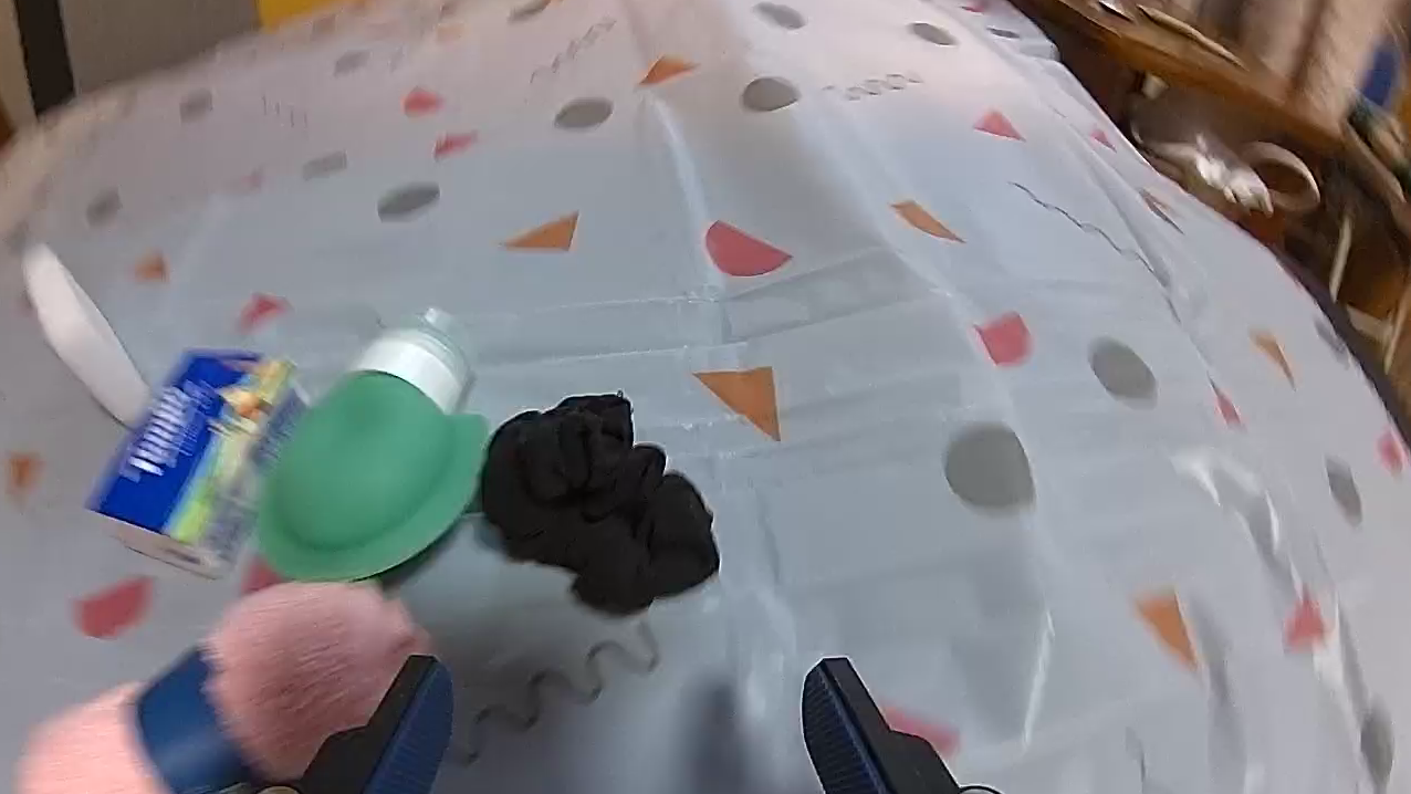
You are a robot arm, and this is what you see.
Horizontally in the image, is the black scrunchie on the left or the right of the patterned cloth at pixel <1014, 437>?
Left
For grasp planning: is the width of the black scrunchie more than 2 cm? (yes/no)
Yes
